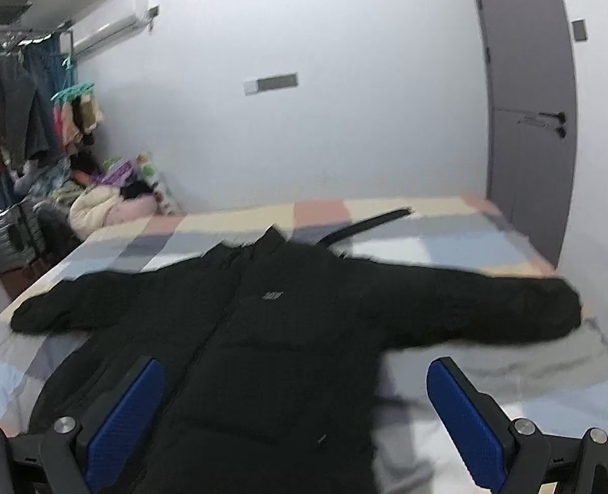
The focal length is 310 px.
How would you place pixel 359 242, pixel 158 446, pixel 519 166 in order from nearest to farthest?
pixel 158 446 → pixel 359 242 → pixel 519 166

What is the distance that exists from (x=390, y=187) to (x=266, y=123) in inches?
35.50

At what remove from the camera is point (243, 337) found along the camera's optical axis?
0.482 meters

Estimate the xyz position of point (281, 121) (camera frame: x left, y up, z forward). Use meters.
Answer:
(0.141, 0.804, 1.880)

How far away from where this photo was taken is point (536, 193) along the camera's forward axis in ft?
4.062

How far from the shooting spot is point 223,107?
1.864 m

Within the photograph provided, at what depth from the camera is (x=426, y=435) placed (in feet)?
1.050

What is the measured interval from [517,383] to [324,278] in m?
0.397

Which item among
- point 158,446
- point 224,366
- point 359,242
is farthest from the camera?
point 359,242

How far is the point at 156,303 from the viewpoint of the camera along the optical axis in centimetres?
61.3

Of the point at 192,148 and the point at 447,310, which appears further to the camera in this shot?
the point at 192,148

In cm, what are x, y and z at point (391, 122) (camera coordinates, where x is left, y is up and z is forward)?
(-54.5, 78.0, 179.3)

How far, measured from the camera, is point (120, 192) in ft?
6.319

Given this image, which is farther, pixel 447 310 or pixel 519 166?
pixel 519 166

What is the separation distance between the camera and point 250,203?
7.056 ft

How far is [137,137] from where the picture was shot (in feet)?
6.525

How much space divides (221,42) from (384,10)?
1.046 meters

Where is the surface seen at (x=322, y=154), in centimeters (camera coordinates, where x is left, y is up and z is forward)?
(-11.9, 59.5, 194.6)

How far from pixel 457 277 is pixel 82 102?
89.97 inches

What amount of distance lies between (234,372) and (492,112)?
2.020 metres

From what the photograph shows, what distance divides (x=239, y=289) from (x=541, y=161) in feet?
4.816

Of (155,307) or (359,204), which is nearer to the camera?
(155,307)

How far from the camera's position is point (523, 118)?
1.232 meters
